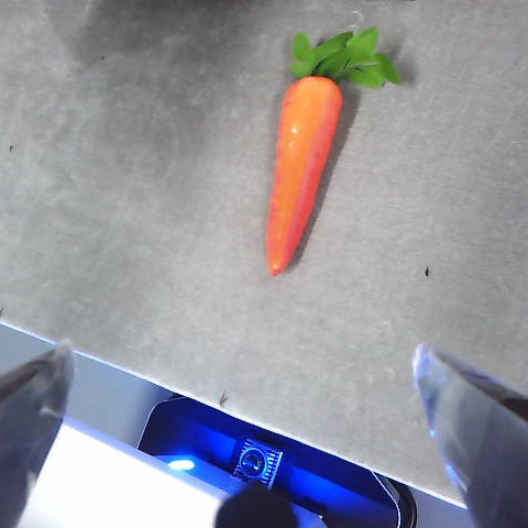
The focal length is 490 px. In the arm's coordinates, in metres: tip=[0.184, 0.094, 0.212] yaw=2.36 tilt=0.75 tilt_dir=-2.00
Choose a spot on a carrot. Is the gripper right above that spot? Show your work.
Carrot: at (305, 165)
Where the gripper would land: (343, 399)
Gap right in the picture ≈ -0.014 m
Gap up in the picture ≈ 0.153 m
Picture right, in the arm's axes = (cos(yaw), sin(yaw)) = (cos(2.36), sin(2.36)) = (-0.710, 0.704)
Picture up, in the arm's axes = (-sin(yaw), cos(yaw)) = (-0.704, -0.710)
Move = gap right × picture right + gap up × picture up = -0.014 × (-0.710, 0.704) + 0.153 × (-0.704, -0.710) = (-0.098, -0.118) m
Target = tip + move = (0.184, 0.094) + (-0.098, -0.118) = (0.086, -0.024) m
Distance to move = √((-0.098)² + (-0.118)²) = 0.153 m
Lined up (within 0.02 m)? 0.153 ≥ 0.02, so no
